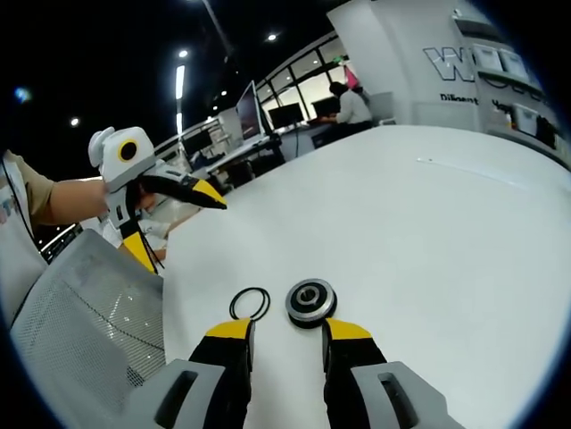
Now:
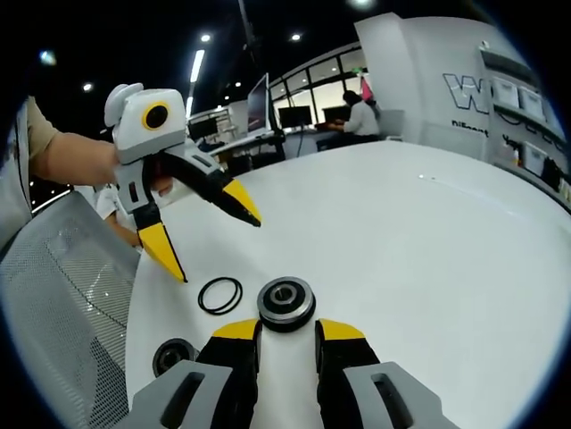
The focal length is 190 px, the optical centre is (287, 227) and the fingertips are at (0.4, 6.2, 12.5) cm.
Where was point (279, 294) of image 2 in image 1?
[304, 295]
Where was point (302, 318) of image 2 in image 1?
[326, 314]
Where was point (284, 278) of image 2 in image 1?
[306, 280]
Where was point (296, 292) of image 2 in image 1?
[319, 292]
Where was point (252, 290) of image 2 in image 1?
[279, 296]
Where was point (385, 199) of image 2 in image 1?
[388, 189]
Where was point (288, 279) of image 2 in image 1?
[310, 281]
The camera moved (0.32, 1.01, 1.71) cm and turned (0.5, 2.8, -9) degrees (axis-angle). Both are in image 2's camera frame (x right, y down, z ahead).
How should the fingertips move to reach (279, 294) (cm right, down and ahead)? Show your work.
Same point in image 1: (304, 295)
Lens distortion: small
Without the rotation = (304, 295) rotated by (-0.5, -2.8, 9) degrees = (284, 298)
Parallax in x = 284 − 279 = 5 px, too small to triangulate
Depth by eye ≈ 13.3 cm
Right of the camera ≈ -0.6 cm
Down from the camera ≈ 4.9 cm
Offset = (right, down, depth) − fingertips = (-0.6, 4.9, 13.3) − (0.4, 6.2, 12.5) = (-1.0, -1.3, 0.8) cm
Would closing now pinch that exact spot? maybe
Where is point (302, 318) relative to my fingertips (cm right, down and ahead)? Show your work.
Same point in image 1: (326, 314)
Lens distortion: small
Without the rotation = (326, 314) rotated by (-0.5, -2.8, 9) degrees = (302, 320)
Parallax in y = 320 − 318 = 2 px, too small to triangulate
Depth by eye ≈ 12.0 cm
Right of the camera ≈ 1.0 cm
Down from the camera ≈ 6.3 cm
Offset = (right, down, depth) − fingertips = (1.0, 6.3, 12.0) − (0.4, 6.2, 12.5) = (0.6, 0.1, -0.5) cm
Would closing now pinch that exact spot? yes
